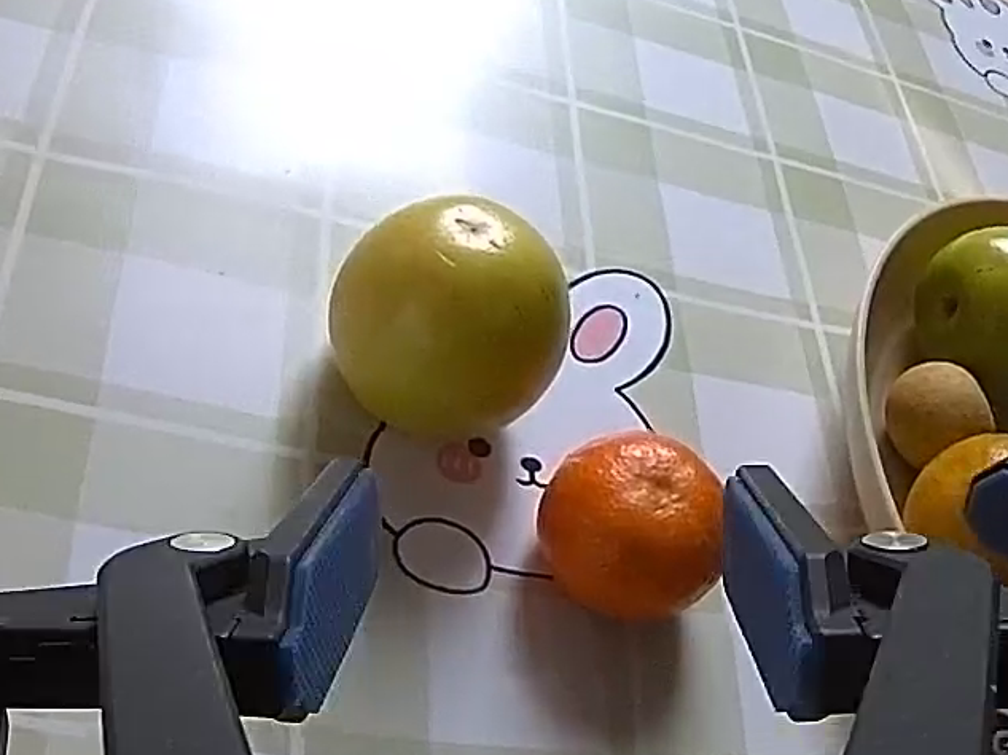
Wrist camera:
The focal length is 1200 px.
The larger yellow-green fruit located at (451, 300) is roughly 4.4 centimeters across.
